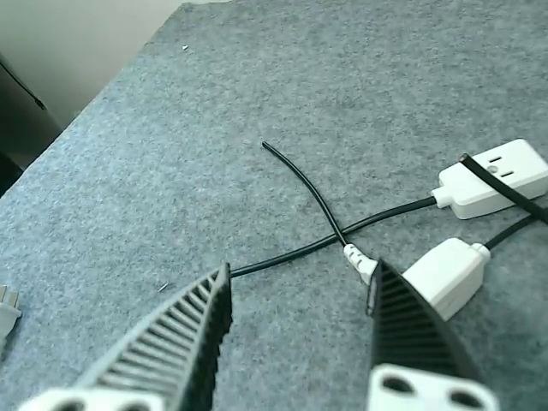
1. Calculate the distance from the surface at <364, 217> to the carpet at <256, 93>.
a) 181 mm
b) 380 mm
a
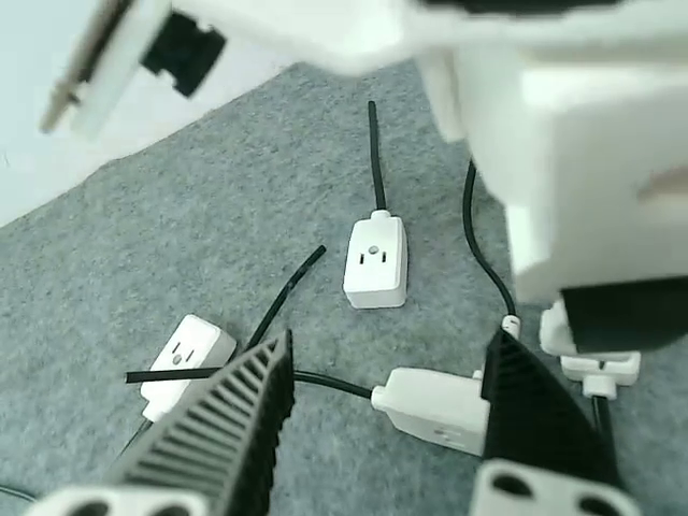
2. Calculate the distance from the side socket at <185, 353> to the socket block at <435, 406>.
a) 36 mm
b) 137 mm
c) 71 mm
b
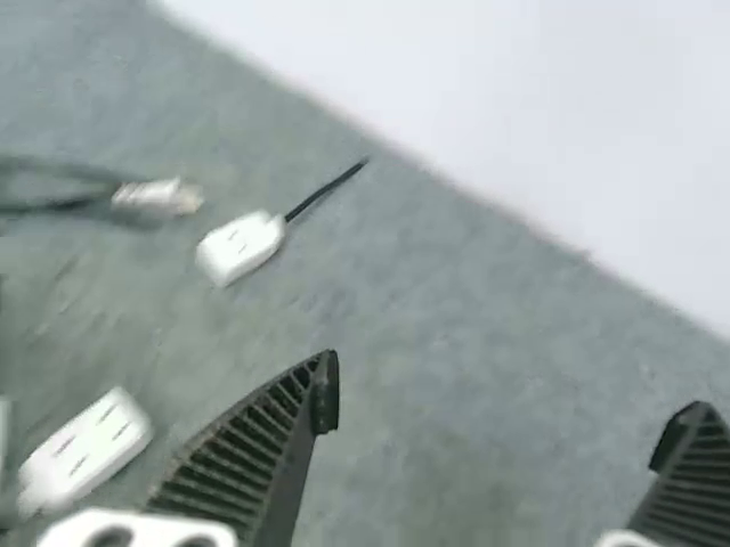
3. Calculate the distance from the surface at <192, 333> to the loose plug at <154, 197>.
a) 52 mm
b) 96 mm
b
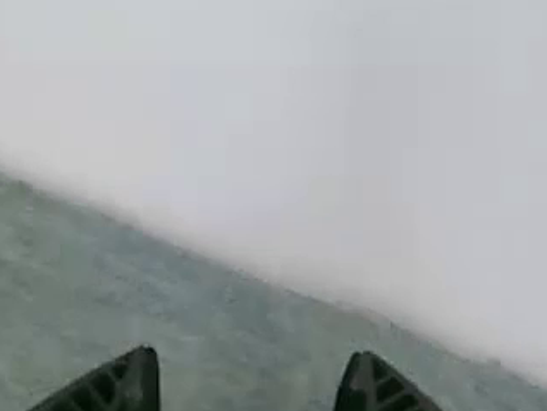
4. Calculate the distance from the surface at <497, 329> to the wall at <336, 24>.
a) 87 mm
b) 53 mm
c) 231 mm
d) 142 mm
d
